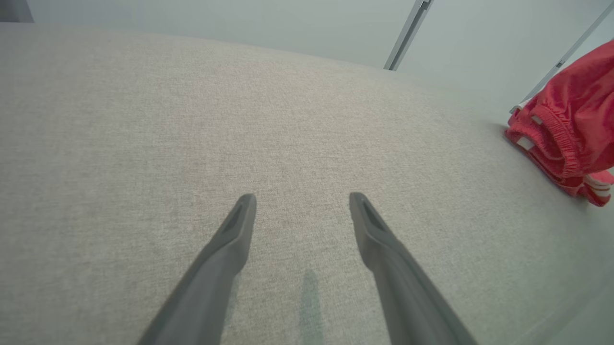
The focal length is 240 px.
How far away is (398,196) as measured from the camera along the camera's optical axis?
0.20m

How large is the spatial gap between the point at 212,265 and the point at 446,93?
52.6 centimetres

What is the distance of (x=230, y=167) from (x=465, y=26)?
1.04m

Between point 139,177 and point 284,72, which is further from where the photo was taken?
point 284,72

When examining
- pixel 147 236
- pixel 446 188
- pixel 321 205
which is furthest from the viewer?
pixel 446 188

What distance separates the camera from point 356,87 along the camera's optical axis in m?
0.33

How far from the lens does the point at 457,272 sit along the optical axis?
0.18 m

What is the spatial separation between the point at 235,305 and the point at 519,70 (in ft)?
4.80

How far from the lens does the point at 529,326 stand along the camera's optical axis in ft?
0.59

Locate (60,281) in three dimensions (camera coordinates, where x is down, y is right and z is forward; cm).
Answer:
(4.6, -11.4, 10.2)

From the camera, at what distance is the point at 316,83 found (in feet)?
0.99

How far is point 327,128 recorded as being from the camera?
23.5cm

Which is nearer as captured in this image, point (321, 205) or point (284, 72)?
point (321, 205)

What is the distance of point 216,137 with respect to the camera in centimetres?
18.4

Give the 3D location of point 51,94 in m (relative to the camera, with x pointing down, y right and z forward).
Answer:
(-0.068, -0.198, 0.171)

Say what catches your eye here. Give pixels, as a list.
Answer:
- garment (571, 129)

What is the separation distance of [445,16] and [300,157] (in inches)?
35.88

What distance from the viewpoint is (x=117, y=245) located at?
11.9cm
